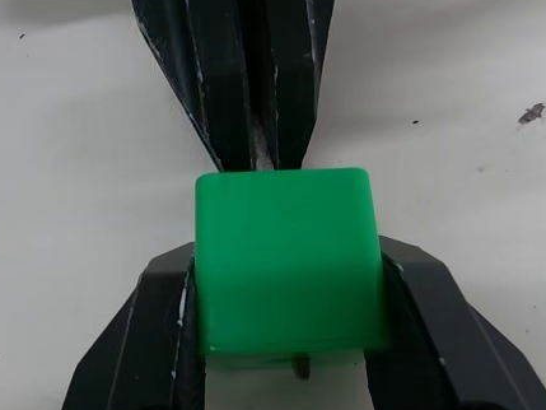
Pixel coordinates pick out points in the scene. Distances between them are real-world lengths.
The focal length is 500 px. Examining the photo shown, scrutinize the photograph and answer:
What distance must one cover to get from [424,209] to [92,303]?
0.071 metres

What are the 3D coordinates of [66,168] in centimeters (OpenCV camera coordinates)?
(-4.6, -0.8, 10.8)

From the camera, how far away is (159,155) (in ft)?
0.359

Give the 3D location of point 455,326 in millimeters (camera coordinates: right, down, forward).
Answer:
(23, 15, 65)

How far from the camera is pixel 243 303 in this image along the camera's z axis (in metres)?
0.073

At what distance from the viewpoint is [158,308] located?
67 millimetres

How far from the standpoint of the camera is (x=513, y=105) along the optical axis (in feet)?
0.388

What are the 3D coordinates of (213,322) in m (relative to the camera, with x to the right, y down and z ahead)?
(-0.009, 0.017, 0.072)

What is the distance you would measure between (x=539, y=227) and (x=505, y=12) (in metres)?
0.056

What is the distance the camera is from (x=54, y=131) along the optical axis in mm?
112

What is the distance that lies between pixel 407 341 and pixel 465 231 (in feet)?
0.152

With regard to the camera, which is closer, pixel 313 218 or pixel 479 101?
pixel 313 218

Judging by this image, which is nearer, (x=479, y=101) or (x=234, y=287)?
(x=234, y=287)

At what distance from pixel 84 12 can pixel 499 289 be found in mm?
117

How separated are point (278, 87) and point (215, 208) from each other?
25mm

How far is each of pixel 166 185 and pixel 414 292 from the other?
5.9 cm

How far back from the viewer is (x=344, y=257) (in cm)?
7.6

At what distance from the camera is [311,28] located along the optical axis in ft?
0.287

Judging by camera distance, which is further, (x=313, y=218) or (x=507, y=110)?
(x=507, y=110)

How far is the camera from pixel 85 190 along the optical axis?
4.19 inches

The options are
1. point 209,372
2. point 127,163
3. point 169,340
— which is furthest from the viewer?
point 127,163

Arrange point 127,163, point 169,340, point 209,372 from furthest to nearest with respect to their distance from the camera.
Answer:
point 127,163, point 209,372, point 169,340

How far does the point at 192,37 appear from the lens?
0.271ft
